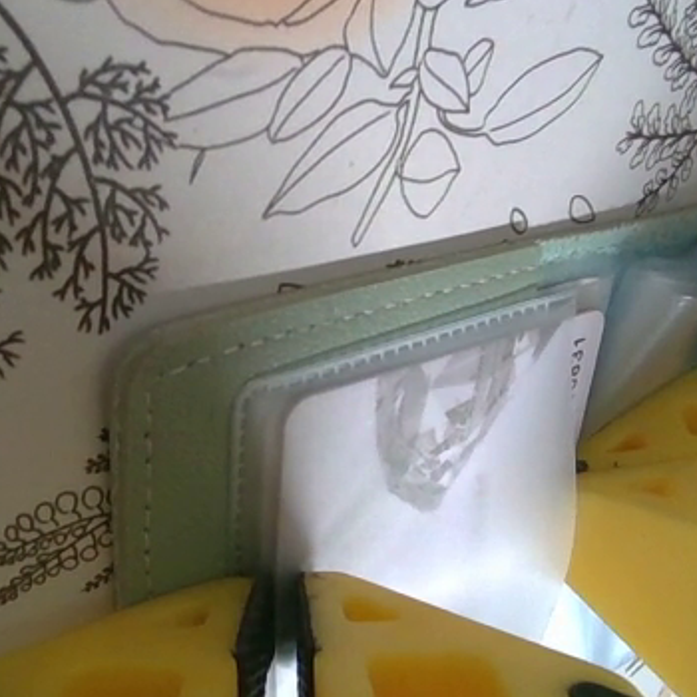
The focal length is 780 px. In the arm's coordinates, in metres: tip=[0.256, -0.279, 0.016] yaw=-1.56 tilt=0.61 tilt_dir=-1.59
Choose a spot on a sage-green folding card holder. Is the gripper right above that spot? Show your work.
Sage-green folding card holder: pixel (180, 381)
Where the gripper would land: (274, 607)
Gap right in the picture ≈ -0.010 m
Gap up in the picture ≈ 0.034 m
Picture right, in the arm's axes = (cos(yaw), sin(yaw)) = (cos(-1.56), sin(-1.56)) = (0.011, -1.000)
Picture up, in the arm's axes = (-sin(yaw), cos(yaw)) = (1.000, 0.011)
Move = gap right × picture right + gap up × picture up = -0.010 × (0.011, -1.000) + 0.034 × (1.000, 0.011) = (0.034, 0.010) m
Target = tip + move = (0.256, -0.279) + (0.034, 0.010) = (0.290, -0.269) m
Distance to move = √(0.034² + 0.010²) = 0.035 m
Lined up (within 0.02 m)? 0.035 ≥ 0.02, so no
